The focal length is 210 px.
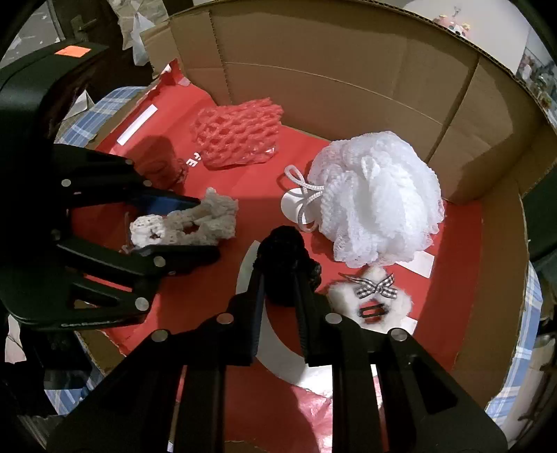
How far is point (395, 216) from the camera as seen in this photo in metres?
0.10

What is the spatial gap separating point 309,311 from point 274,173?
127mm

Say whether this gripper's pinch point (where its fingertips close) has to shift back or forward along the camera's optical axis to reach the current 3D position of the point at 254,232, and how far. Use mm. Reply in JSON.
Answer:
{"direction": "forward", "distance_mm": 31}

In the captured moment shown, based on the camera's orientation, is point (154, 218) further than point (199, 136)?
No

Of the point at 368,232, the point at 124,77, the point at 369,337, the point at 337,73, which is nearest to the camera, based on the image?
the point at 369,337

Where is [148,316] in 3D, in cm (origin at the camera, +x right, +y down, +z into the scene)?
(-9.9, 7.3, 13.4)

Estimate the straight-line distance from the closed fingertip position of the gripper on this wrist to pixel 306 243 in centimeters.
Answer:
3.9

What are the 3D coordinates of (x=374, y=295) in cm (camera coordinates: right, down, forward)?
(6.3, 4.7, 12.3)

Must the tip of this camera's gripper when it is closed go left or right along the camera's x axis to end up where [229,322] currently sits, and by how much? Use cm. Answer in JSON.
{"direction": "left", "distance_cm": 1.9}

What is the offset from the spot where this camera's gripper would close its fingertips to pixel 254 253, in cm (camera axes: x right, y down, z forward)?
(-1.7, -1.4, 2.2)

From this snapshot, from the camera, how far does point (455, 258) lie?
0.13 m

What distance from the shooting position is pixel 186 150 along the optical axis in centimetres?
20.8

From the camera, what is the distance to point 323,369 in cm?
11.5

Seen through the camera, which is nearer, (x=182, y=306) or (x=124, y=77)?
(x=182, y=306)

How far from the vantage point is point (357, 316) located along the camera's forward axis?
117mm

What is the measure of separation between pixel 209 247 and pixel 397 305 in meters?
0.13

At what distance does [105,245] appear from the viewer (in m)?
0.16

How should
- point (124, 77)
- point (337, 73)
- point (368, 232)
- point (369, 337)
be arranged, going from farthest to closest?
point (124, 77)
point (337, 73)
point (368, 232)
point (369, 337)

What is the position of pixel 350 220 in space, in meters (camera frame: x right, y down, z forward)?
(0.040, -0.001, 0.113)

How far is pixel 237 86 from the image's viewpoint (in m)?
0.19

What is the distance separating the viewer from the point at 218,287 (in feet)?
0.47

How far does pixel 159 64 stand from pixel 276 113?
16.0 centimetres

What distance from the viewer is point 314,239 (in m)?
0.15

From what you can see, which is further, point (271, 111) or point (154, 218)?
point (271, 111)

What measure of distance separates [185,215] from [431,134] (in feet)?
0.64

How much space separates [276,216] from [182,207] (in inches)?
2.83
